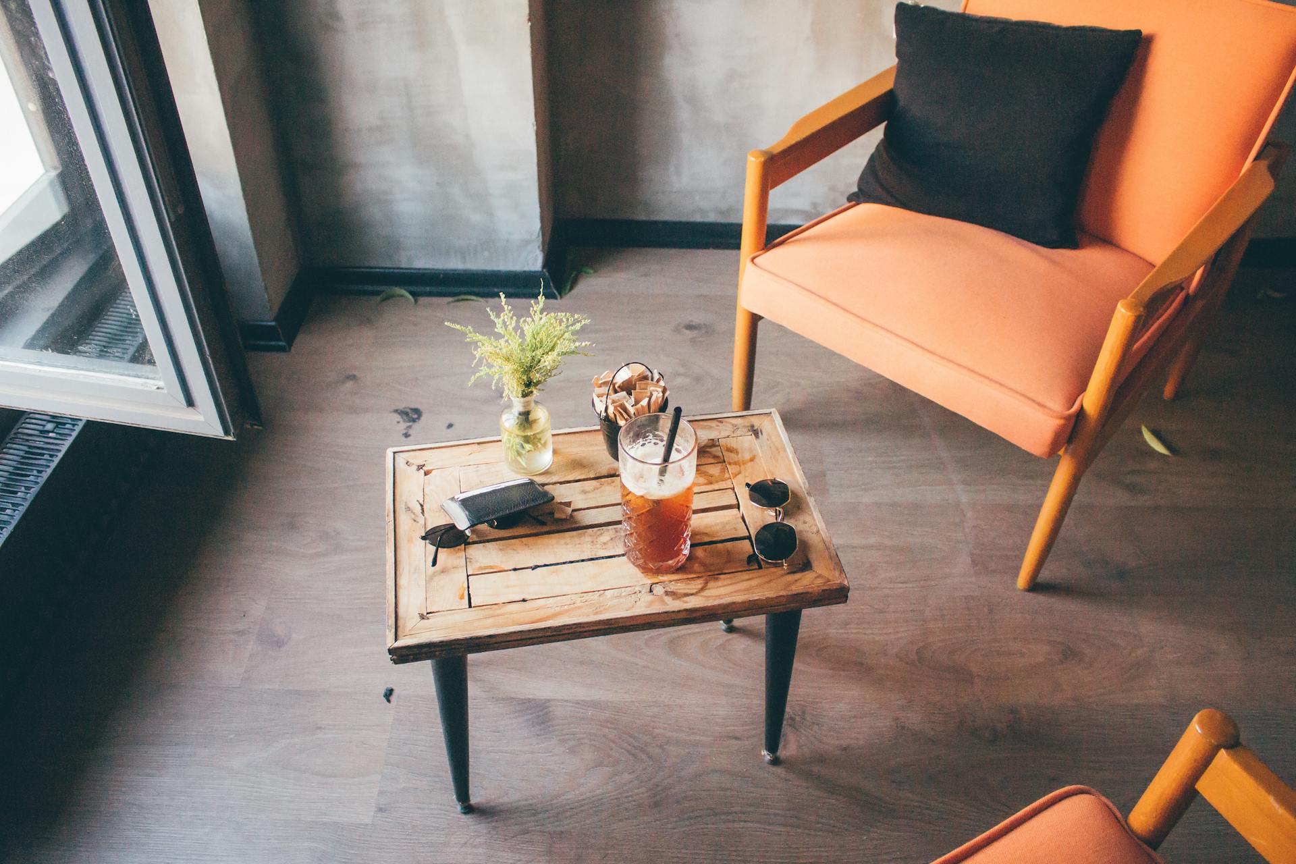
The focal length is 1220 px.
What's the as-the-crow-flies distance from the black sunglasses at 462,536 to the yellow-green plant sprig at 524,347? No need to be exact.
Approx. 21 cm.
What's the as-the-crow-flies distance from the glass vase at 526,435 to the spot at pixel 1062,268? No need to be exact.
Approx. 75 cm.
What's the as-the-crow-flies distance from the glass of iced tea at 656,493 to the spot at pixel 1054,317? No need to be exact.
Approx. 61 cm.
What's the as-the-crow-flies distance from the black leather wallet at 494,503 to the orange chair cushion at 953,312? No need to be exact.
Approx. 63 cm.
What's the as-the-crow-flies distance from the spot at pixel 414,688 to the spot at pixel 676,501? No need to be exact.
Approx. 50 cm.
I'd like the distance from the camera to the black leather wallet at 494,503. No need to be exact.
Approx. 129 cm.
